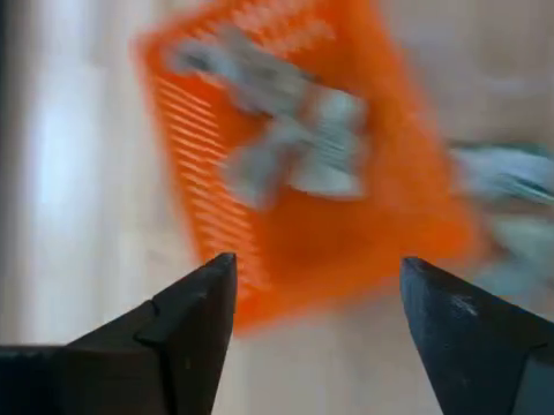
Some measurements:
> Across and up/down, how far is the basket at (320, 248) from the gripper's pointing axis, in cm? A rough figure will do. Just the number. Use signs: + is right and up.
[1, -3]
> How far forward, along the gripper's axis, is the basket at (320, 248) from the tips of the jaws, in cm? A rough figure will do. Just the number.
9
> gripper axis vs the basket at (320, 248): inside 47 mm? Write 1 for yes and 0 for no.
1
